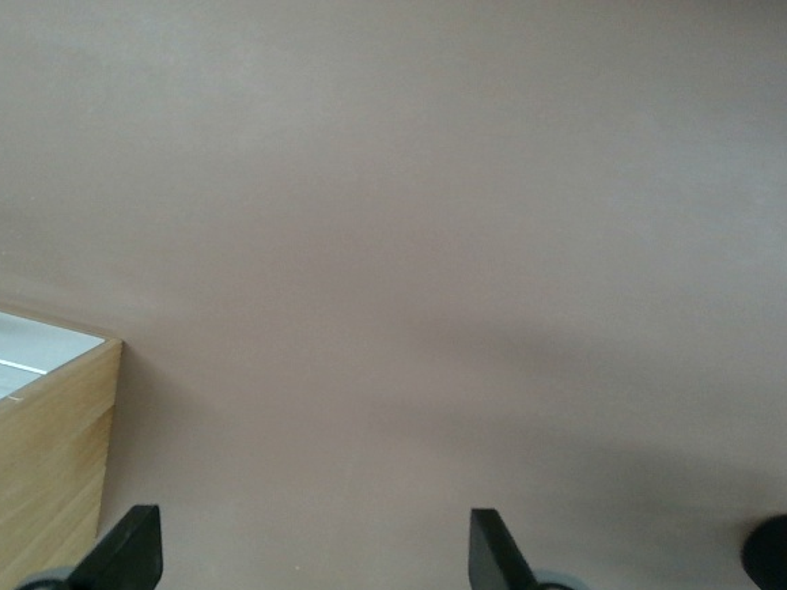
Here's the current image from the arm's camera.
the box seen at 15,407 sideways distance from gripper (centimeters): 23.8 to the left
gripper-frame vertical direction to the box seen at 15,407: down
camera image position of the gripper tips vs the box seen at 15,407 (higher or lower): lower
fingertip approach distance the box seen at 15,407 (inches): 8.7
